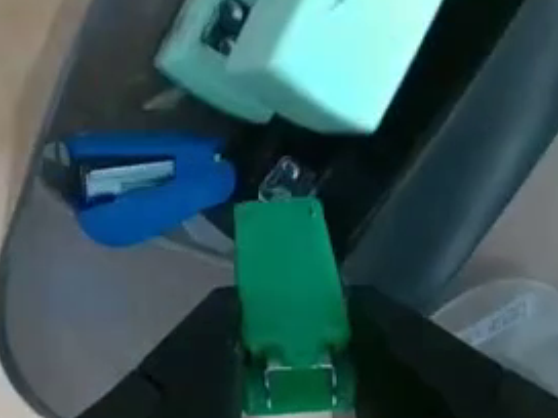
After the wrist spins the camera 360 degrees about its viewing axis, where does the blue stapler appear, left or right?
left

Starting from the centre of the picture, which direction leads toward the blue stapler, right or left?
left

